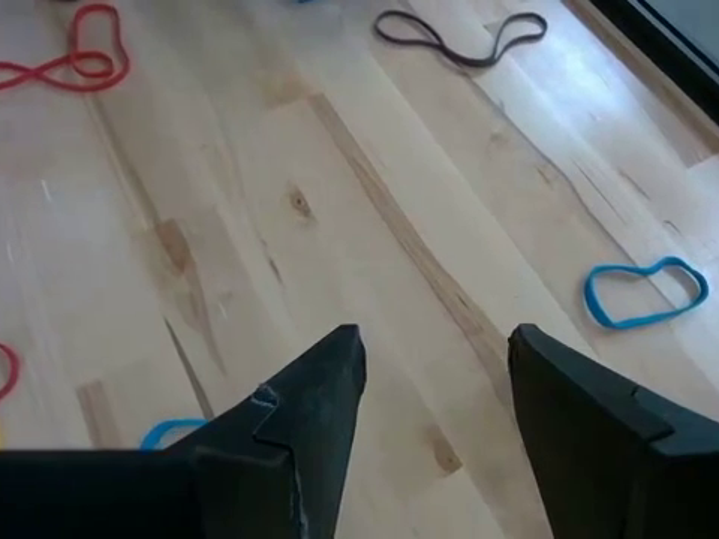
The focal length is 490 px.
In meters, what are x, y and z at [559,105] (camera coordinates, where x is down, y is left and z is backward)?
(-0.107, -0.131, -0.307)

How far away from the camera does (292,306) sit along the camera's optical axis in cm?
24.0

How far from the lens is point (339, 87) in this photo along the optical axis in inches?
11.98

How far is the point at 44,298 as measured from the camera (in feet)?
0.778

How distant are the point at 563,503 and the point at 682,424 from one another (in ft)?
0.089

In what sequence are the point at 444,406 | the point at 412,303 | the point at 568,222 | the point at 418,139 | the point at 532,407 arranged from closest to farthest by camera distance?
the point at 532,407, the point at 444,406, the point at 412,303, the point at 568,222, the point at 418,139

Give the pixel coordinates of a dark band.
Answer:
(480,62)

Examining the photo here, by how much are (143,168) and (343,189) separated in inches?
4.27

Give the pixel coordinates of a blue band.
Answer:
(646, 292)

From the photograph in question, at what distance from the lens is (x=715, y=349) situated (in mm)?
238

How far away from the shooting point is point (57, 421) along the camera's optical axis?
0.214 meters

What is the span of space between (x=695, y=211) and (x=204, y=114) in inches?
11.68

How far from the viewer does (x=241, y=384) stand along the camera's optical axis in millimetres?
223

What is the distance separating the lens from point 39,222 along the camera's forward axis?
0.835 ft

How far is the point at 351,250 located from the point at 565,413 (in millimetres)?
185

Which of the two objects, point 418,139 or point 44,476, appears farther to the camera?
point 418,139

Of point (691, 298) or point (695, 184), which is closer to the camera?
point (691, 298)

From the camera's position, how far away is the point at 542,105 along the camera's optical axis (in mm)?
307

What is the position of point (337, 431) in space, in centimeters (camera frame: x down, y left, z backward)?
(2.7, 0.3, -8.1)
